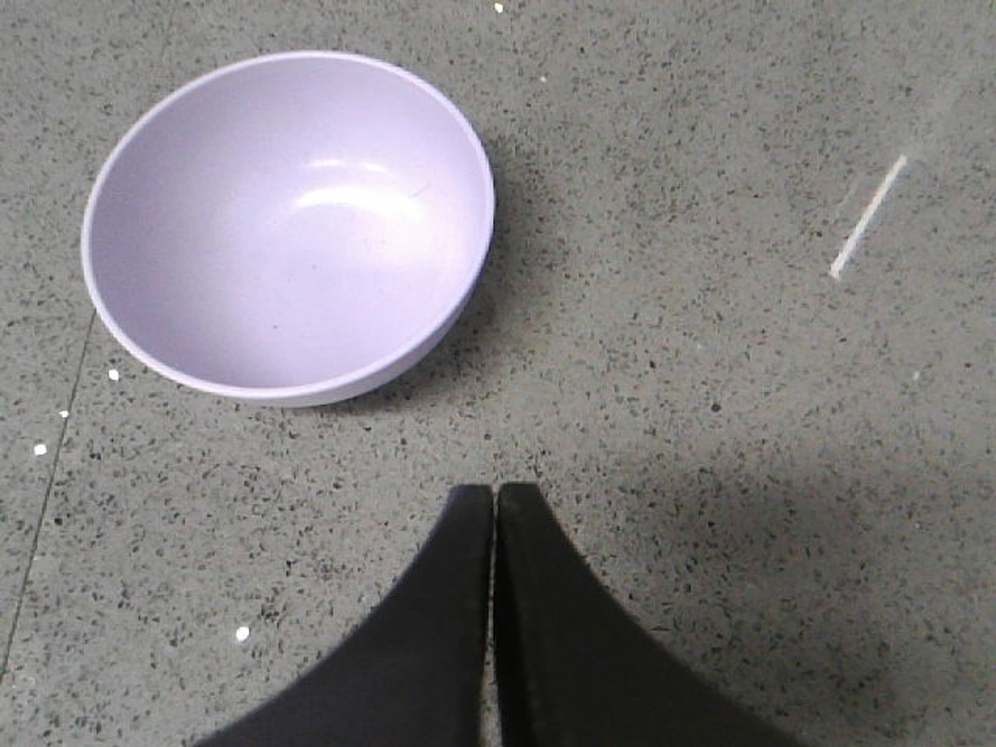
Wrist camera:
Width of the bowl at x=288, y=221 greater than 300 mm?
No.
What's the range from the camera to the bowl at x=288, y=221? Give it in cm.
30.5 cm.
